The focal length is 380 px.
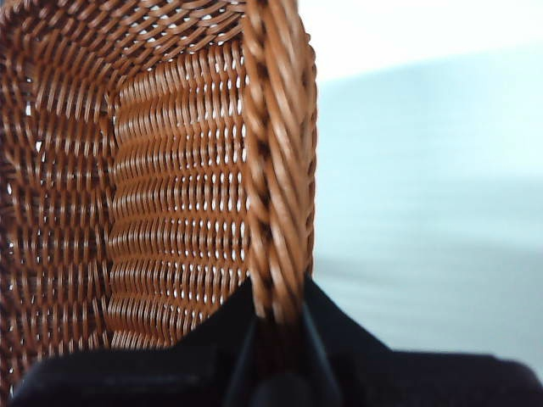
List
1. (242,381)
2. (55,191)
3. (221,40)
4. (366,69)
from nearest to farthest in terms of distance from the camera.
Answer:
(242,381) → (221,40) → (55,191) → (366,69)

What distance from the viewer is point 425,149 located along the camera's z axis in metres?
0.29

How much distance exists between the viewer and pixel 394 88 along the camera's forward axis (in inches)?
12.85

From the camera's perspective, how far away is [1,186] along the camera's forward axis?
0.668 feet

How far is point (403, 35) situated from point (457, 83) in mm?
76

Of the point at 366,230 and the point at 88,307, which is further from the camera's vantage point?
the point at 366,230

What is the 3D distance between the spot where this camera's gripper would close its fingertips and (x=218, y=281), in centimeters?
6.4

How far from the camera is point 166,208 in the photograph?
8.22 inches

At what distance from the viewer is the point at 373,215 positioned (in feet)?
0.97

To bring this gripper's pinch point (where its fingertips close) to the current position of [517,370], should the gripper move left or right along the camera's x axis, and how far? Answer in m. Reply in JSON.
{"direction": "right", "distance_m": 0.034}

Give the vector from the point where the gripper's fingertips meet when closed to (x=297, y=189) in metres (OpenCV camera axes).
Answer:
(0.004, -0.033, -0.022)

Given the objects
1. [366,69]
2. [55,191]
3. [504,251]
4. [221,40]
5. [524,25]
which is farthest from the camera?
[366,69]

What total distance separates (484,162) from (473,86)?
0.06 m

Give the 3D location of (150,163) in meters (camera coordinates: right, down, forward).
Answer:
(-0.073, -0.022, 0.219)

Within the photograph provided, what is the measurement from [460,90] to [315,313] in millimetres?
266

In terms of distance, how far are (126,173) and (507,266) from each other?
24.2 centimetres

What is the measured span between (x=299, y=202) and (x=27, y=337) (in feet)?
0.64

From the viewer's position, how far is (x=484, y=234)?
253 mm

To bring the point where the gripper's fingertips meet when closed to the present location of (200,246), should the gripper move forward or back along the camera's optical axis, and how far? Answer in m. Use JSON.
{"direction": "forward", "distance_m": 0.068}

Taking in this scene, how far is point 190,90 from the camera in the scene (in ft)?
0.67

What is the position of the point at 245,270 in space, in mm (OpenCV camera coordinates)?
(-15, 31, 173)

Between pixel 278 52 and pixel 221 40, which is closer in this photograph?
pixel 278 52

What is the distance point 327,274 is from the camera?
29.8cm

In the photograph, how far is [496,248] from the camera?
247 millimetres

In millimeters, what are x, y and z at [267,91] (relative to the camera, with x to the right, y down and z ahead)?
(-3, -29, 101)

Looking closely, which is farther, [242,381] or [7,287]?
[7,287]

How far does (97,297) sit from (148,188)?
0.249 ft
